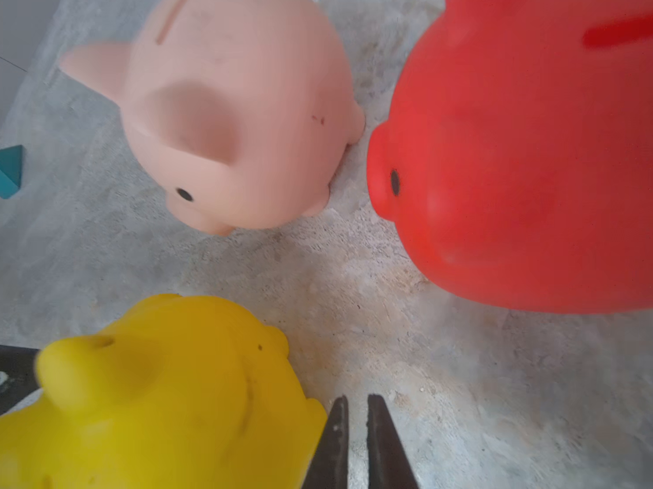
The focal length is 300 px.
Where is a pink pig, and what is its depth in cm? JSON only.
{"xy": [230, 82], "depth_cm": 11.4}
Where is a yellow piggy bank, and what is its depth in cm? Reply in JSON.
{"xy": [174, 403], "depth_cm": 10.4}
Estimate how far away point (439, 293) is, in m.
0.163
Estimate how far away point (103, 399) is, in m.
0.095
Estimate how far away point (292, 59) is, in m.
0.121
